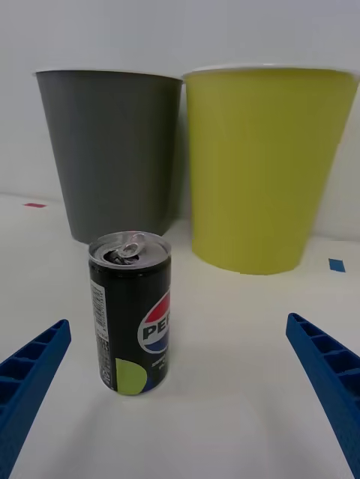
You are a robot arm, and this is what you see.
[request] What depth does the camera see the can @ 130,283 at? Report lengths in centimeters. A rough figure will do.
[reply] about 17cm
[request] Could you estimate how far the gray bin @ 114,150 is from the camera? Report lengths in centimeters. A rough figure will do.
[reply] about 37cm
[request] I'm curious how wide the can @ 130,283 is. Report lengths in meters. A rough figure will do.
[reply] about 0.05m
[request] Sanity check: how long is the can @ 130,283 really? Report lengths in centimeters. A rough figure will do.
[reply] about 11cm
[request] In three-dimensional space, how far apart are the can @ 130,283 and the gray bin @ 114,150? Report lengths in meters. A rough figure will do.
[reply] about 0.25m
